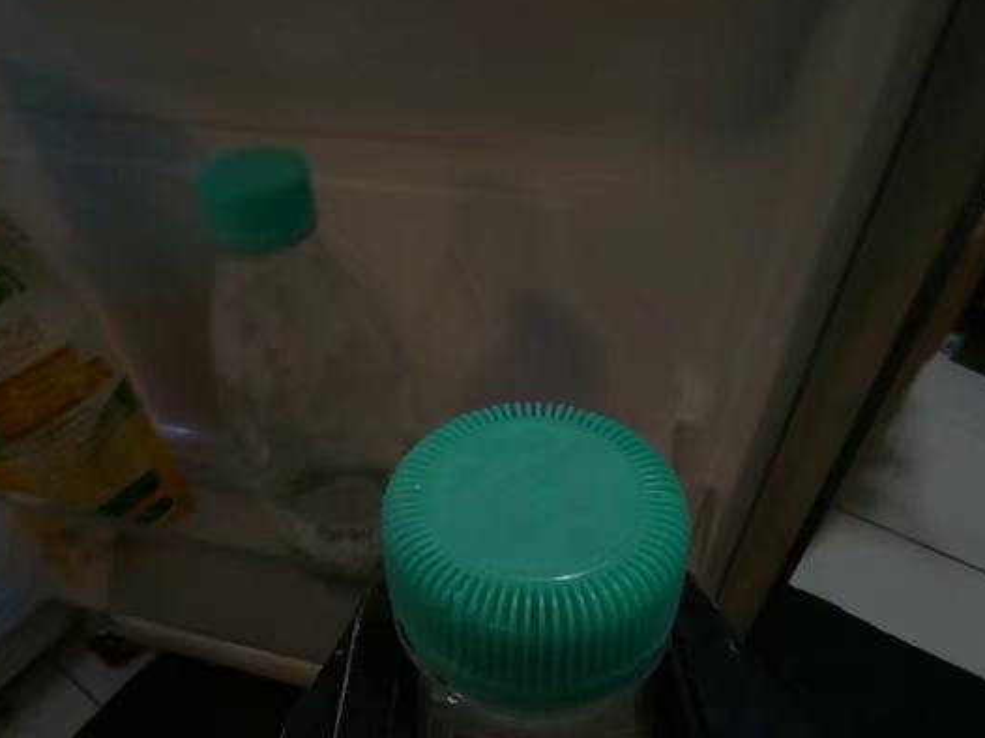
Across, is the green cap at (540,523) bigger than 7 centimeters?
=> no
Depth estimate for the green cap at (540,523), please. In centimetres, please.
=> 6.9 centimeters
